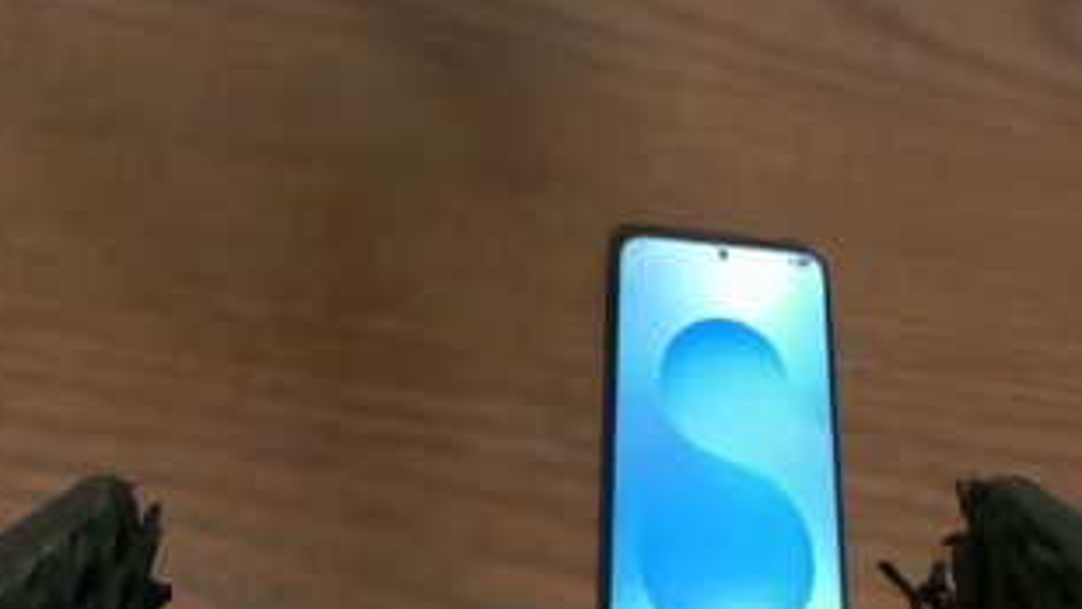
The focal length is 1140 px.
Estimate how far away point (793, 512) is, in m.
0.351
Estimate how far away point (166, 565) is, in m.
0.320
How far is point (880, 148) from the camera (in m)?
0.428
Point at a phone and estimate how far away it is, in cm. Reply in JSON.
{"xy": [726, 530], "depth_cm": 34.5}
